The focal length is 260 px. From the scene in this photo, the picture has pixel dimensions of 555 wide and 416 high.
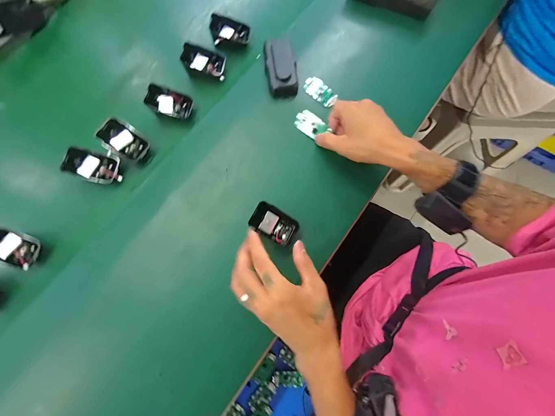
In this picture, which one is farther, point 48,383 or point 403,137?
point 48,383

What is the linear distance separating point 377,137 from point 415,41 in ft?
1.036

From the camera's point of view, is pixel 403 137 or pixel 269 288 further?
pixel 403 137

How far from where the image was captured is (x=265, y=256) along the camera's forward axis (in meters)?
0.282

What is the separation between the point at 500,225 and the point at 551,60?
1.684 feet

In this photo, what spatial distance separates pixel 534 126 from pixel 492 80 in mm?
252

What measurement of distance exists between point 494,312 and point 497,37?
0.674 meters

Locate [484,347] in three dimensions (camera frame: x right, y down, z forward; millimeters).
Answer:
(192, 129, 239)

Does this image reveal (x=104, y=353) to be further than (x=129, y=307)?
No

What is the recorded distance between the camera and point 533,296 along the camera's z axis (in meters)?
0.233

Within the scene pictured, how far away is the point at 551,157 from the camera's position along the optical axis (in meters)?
1.131

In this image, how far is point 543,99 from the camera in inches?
24.92

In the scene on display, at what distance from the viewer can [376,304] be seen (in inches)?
18.32

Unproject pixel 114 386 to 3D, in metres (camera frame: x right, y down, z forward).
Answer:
(-0.410, 0.450, 0.650)

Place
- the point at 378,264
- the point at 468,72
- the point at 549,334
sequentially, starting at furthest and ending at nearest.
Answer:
the point at 468,72 > the point at 378,264 > the point at 549,334

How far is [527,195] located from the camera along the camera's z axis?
0.316 metres

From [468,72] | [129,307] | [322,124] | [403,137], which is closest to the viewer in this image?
[403,137]

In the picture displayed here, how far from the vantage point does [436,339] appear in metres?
0.310

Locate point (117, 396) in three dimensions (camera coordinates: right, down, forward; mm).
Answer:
(-393, 464, 636)

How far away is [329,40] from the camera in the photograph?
1.515ft

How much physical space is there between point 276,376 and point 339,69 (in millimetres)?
624

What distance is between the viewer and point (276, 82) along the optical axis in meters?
0.422

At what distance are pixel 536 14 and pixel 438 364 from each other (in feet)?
2.395
